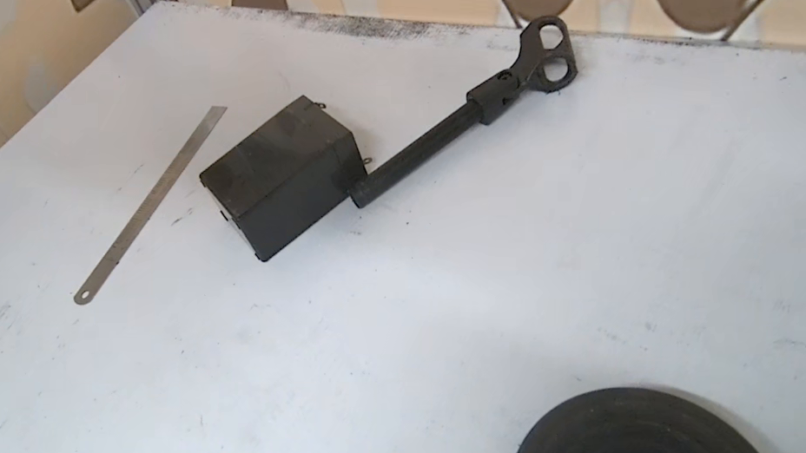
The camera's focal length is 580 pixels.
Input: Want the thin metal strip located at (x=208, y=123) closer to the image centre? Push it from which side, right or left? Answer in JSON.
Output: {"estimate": "left"}
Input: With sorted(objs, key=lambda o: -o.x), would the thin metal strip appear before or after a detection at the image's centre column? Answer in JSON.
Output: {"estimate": "after"}
